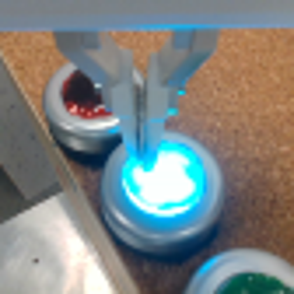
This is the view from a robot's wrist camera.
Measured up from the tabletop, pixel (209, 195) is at 0.038 m.
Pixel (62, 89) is 0.040 m above the tabletop.
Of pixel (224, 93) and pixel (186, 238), pixel (186, 238) is higher.
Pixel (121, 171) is 0.043 m above the tabletop.
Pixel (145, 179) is 0.044 m above the tabletop.
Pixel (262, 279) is 0.038 m above the tabletop.
